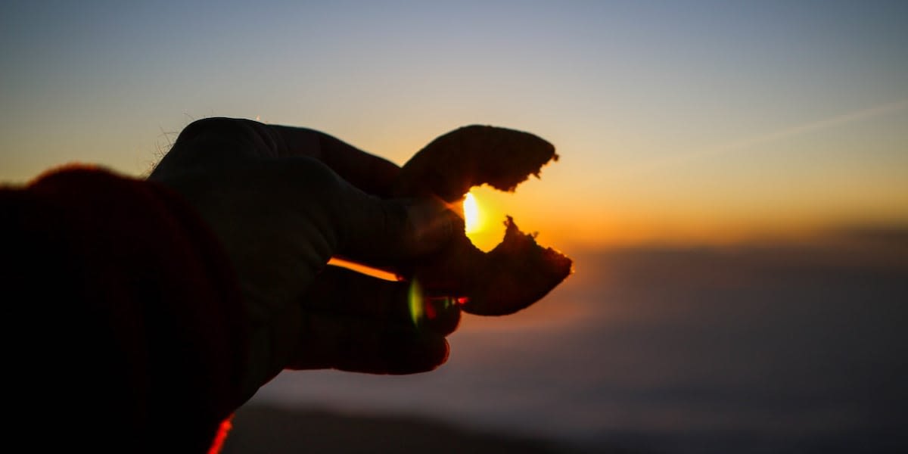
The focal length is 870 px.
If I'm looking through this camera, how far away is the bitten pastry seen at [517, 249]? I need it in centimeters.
28.3 cm.
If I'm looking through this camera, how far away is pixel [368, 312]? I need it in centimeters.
29.8 cm.
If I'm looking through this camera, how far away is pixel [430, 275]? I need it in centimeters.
28.4 cm.
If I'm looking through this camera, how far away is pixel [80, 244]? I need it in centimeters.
17.1 cm.
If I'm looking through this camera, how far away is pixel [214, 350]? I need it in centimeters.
18.1 cm.
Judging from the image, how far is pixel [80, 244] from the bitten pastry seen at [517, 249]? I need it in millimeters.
147 mm.
